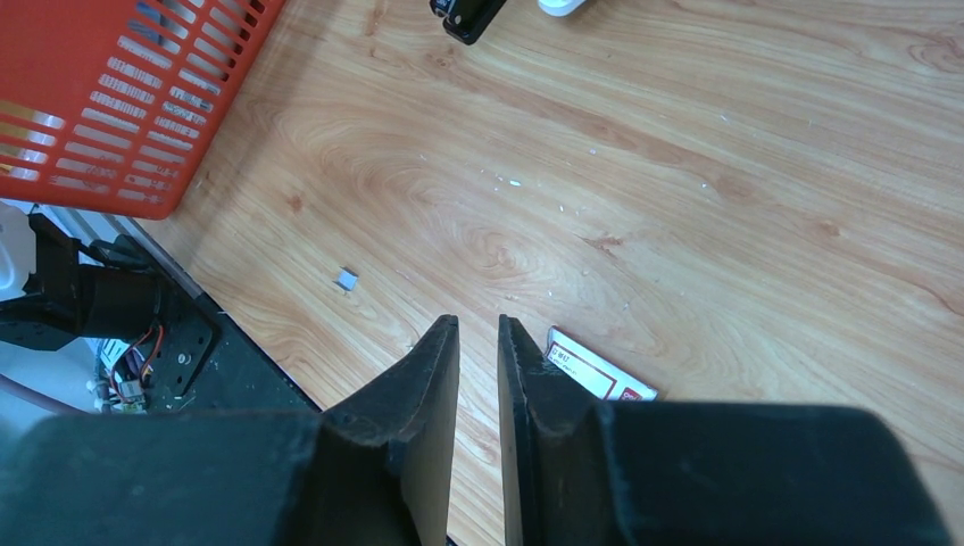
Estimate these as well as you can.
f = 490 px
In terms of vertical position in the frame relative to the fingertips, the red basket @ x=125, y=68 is further up.
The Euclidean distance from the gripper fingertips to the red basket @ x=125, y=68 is 40.1 centimetres.
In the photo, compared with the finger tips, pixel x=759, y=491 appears lower.
